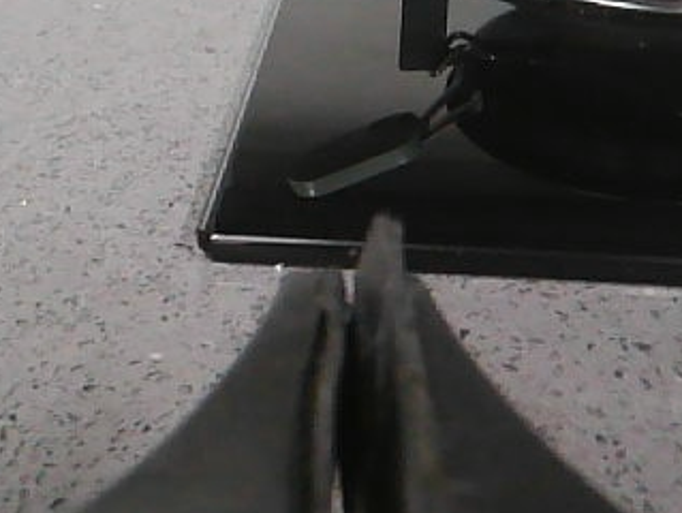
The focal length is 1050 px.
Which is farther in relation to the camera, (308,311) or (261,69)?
(261,69)

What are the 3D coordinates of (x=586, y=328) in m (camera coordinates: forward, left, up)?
(0.231, -0.053, -0.015)

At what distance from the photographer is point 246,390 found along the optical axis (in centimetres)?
9.5

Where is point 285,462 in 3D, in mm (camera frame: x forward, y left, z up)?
(80, 4, -15)

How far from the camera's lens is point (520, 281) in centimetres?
24.4

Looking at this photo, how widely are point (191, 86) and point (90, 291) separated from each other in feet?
0.350

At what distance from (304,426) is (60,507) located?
4.58 inches

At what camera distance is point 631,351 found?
22.6 centimetres

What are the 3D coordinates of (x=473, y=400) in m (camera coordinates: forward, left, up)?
(0.092, -0.011, -0.012)

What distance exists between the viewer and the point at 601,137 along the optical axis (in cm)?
29.0

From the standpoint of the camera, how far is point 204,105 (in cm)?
31.7

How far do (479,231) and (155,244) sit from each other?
78 mm

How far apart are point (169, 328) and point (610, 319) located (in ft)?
0.315

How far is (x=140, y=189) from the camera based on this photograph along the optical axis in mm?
276

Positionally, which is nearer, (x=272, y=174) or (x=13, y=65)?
(x=272, y=174)

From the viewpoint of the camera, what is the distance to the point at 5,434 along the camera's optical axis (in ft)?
0.675

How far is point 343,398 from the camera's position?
0.110 meters

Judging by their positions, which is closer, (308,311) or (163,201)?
(308,311)

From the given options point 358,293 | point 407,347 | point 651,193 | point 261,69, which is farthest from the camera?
point 261,69

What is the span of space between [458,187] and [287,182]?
0.145 feet

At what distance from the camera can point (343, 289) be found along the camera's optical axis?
12.0 centimetres

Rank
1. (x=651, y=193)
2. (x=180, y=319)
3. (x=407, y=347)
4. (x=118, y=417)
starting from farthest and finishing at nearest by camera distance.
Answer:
(x=651, y=193) → (x=180, y=319) → (x=118, y=417) → (x=407, y=347)
